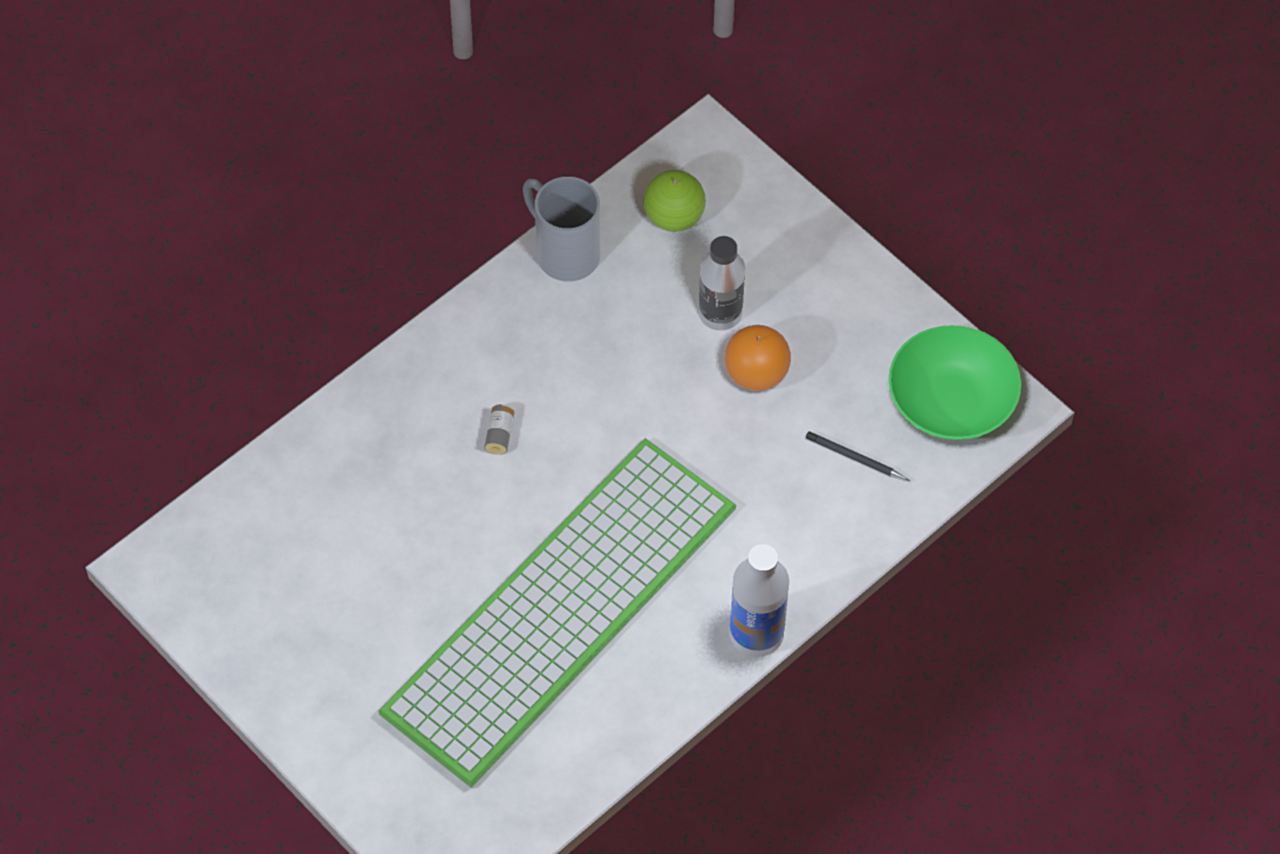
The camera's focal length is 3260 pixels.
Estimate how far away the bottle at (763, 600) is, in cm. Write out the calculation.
Physical size ≈ 5.8 cm
Endpoints: (731, 598), (787, 602)
Size in pixels = √((787 − 731)² + (602 − 598)²) = 56 px
Distance = focal length × physical size / size in pixels = 3260 × 5.8 / 56 = 337.6 cm
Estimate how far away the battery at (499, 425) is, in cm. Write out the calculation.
Physical size ≈ 5.6 cm
Endpoints: (494, 453), (504, 405)
Size in pixels = √((504 − 494)² + (453 − 405)²) = 49 px
Distance = focal length × physical size / size in pixels = 3260 × 5.6 / 49 = 372.6 cm
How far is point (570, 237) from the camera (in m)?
3.628
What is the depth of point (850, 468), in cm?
358.7
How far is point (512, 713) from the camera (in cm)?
341.7
